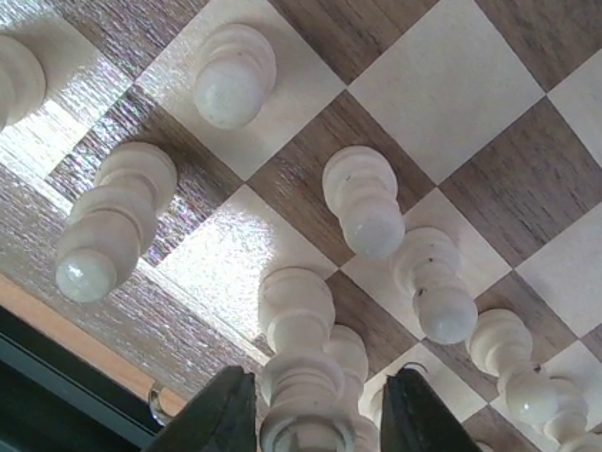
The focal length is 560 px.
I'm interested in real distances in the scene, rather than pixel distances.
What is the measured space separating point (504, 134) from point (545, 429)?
0.080 metres

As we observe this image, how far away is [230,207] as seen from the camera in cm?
12.4

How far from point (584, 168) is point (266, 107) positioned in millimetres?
73

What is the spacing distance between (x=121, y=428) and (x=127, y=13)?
0.521ft

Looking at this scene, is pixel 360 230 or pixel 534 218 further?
pixel 534 218

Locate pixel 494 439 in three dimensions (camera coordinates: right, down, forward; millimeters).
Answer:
(55, 61, 160)

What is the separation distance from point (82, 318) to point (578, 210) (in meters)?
0.120

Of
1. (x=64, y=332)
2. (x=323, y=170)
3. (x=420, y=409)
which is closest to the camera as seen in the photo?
(x=420, y=409)

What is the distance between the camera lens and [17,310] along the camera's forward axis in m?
0.161

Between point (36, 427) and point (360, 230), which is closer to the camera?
point (360, 230)

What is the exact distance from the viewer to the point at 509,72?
4.44 inches

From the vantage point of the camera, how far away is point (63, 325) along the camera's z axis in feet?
0.536

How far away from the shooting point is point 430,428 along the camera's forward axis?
0.068 metres

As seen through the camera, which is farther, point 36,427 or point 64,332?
point 36,427

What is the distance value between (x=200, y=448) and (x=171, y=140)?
7.0cm

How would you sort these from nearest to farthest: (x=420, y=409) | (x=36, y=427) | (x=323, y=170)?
(x=420, y=409)
(x=323, y=170)
(x=36, y=427)

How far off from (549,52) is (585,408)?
0.307ft

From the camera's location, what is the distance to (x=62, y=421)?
0.201 m

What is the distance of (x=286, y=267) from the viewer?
13.2 cm

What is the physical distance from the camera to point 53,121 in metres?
0.114

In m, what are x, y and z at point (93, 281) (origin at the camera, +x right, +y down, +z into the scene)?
(-0.030, 0.008, 0.083)

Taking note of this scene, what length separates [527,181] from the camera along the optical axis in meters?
0.124

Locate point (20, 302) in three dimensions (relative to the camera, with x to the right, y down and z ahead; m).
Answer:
(-0.079, 0.022, 0.160)
